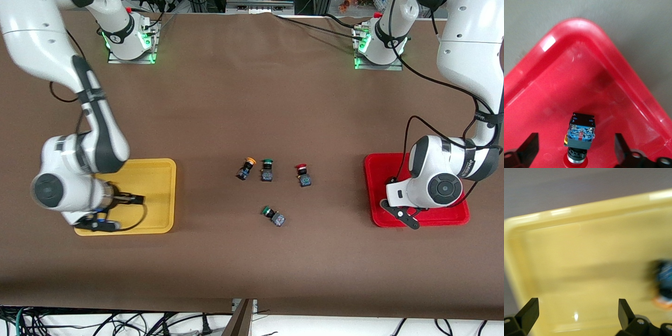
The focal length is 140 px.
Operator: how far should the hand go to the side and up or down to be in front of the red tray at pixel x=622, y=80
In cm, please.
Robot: 5.5 cm to the right, 6.8 cm up
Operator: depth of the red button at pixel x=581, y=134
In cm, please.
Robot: approximately 17.6 cm
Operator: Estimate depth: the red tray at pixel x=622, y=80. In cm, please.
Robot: approximately 16.2 cm
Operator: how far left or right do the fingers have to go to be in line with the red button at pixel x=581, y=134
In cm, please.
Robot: 0.5 cm to the right
